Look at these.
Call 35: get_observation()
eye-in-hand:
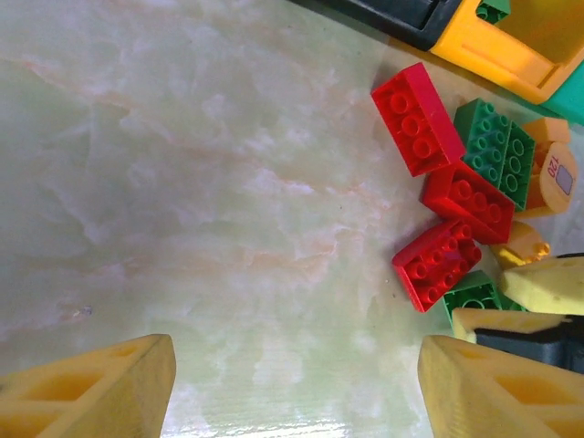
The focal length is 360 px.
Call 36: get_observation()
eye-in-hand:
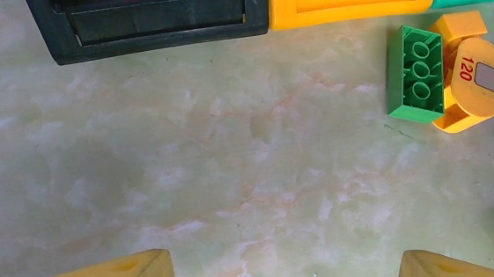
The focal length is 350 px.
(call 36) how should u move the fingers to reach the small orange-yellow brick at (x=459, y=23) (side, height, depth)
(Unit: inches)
4.8 inches right, 1.0 inches up, 7.4 inches forward

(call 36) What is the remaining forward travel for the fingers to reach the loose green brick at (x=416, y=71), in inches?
6.8 inches

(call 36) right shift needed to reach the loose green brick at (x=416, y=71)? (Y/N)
Y

